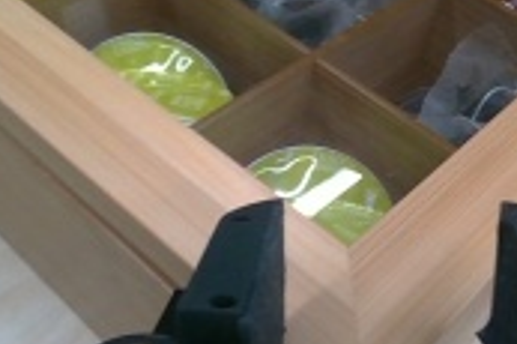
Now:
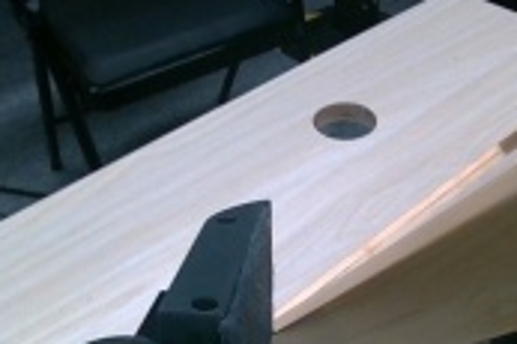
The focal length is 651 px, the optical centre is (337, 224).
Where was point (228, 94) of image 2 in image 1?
out of view
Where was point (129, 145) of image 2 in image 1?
out of view
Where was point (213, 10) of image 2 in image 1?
out of view
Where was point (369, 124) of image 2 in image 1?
out of view
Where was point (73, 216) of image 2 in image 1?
out of view
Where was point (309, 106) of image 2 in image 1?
out of view
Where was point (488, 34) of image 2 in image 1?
out of view
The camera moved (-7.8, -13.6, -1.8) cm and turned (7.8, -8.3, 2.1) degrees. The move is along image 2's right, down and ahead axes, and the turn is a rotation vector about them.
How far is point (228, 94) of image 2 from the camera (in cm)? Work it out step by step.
In image 1: out of view, so can't triangulate
Depth ≈ 162.1 cm
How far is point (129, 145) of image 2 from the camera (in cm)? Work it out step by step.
In image 1: out of view, so can't triangulate
Depth ≈ 151.0 cm
